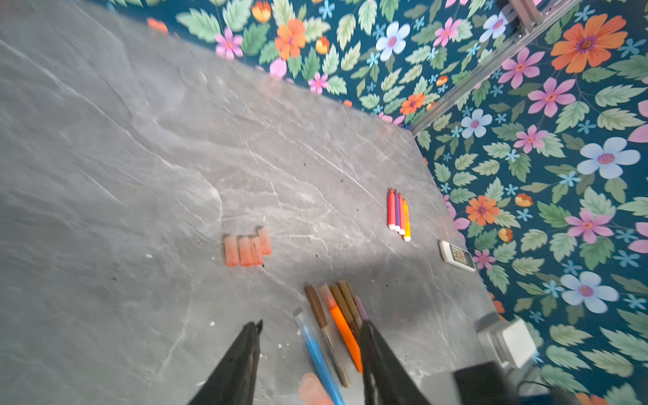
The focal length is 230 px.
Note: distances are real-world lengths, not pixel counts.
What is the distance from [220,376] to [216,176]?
32.4cm

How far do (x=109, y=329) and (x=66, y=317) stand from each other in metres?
0.04

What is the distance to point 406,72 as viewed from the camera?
0.67 meters

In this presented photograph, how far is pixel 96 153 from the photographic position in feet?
0.92

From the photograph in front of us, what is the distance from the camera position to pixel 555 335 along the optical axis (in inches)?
23.74

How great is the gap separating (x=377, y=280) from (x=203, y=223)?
323mm

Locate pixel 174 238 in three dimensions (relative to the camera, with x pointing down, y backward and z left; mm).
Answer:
(40, -285, 174)

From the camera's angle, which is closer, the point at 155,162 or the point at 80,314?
the point at 80,314

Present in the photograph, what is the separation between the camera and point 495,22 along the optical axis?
1.999 feet

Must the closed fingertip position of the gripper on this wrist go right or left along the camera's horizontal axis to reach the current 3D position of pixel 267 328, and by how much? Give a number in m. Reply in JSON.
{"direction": "left", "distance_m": 0.059}

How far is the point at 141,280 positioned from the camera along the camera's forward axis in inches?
9.81

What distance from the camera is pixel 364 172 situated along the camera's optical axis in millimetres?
577

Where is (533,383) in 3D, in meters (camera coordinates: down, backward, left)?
(0.418, -0.564, -0.552)

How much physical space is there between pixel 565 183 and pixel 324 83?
0.68 meters

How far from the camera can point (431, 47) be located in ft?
2.04

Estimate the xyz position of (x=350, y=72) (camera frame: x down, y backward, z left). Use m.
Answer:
(-0.340, -0.622, -0.101)

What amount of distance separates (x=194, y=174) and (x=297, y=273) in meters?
0.21

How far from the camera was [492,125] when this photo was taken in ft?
2.35

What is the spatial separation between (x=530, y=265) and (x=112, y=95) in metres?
1.01

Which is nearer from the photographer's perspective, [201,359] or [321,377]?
[201,359]

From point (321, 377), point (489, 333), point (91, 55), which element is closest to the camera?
point (321, 377)

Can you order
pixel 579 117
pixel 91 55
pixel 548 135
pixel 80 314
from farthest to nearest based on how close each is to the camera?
pixel 548 135 → pixel 579 117 → pixel 91 55 → pixel 80 314

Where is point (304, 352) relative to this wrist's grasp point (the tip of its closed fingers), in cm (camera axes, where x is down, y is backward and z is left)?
(13.8, -21.2, 1.1)

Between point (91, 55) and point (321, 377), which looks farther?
point (91, 55)

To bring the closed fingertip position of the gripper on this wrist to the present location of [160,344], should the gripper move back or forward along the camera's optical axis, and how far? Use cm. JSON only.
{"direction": "forward", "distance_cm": 13.9}

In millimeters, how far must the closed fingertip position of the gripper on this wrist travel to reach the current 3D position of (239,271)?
239

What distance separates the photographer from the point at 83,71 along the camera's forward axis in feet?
1.04
